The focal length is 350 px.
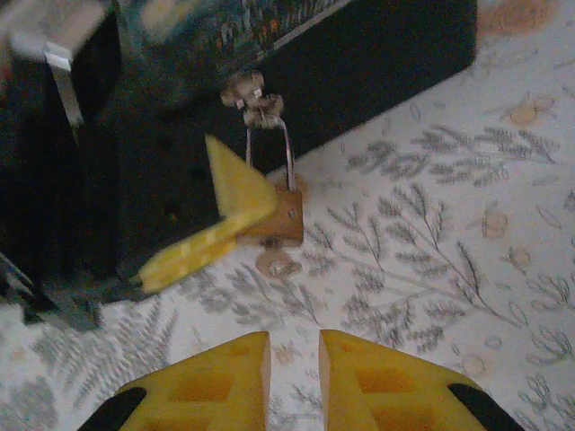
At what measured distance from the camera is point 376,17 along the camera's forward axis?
0.16 metres

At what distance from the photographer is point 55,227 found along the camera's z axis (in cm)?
10.4

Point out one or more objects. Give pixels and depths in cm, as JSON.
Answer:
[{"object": "small brass padlock", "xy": [280, 221], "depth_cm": 15.5}, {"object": "key", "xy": [277, 263], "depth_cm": 21.8}]

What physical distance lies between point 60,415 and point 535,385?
1.000 ft

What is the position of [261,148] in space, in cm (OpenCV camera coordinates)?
(-1.7, -4.0, 21.3)

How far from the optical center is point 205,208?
12.1 centimetres

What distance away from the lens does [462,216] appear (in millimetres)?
180

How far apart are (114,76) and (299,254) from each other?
0.457ft

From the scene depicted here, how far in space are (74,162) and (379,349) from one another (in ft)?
0.36

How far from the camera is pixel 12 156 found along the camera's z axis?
3.44 inches

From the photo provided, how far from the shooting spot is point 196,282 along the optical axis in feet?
0.79

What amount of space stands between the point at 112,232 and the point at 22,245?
24mm

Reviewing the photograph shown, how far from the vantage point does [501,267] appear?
16.5 centimetres

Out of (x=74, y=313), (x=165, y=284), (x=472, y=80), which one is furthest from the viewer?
(x=472, y=80)

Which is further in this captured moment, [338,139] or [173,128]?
[338,139]

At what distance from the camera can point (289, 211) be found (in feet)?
0.52

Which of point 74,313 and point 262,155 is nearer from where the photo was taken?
point 74,313

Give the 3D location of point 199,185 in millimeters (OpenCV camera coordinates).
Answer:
(-32, -11, 125)
